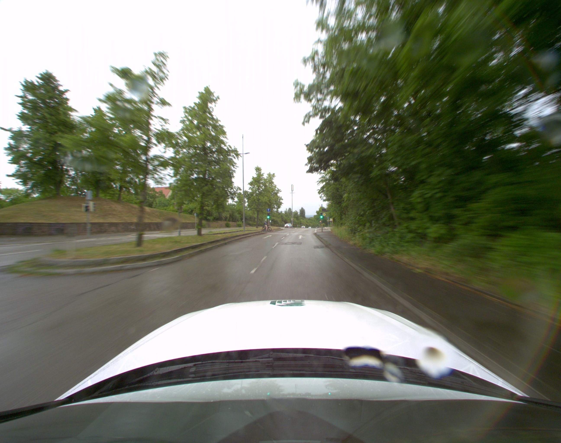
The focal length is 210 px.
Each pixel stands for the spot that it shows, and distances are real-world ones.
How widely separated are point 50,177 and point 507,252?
141ft

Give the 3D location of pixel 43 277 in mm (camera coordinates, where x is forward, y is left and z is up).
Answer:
(5625, 6463, -1509)

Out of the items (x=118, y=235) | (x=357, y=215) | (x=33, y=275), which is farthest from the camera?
(x=118, y=235)

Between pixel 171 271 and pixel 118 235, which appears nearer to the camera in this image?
pixel 171 271

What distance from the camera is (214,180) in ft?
51.2

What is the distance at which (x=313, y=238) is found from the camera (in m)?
18.7

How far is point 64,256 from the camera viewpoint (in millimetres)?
6631

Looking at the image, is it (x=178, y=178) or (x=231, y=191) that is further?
(x=231, y=191)

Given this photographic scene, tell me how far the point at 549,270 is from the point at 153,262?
31.1 ft

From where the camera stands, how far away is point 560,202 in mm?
3640

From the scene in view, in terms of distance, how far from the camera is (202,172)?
15120 millimetres

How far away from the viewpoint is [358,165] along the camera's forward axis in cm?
853

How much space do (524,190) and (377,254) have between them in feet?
14.5

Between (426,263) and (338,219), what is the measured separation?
1984 cm

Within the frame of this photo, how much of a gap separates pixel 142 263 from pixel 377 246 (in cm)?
852

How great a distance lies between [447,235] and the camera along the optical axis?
596cm

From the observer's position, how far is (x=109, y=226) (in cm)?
2294

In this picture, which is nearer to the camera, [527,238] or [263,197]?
[527,238]

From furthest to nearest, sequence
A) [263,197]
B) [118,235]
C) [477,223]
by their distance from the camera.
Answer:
[263,197], [118,235], [477,223]

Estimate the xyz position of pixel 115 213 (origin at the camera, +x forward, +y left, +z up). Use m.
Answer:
(27.70, 22.24, 0.84)

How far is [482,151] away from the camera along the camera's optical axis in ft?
17.0

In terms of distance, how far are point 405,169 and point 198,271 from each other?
25.9 feet

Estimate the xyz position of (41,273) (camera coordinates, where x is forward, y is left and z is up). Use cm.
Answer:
(597, 691, -150)
